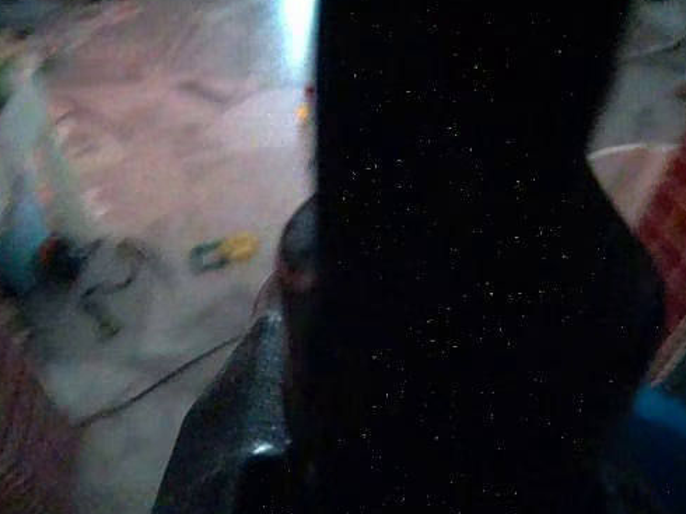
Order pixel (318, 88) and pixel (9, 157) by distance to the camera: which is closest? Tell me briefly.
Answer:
Pixel (318, 88).
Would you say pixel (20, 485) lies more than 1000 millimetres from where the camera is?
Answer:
No
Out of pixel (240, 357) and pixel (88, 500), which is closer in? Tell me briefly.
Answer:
That's pixel (240, 357).
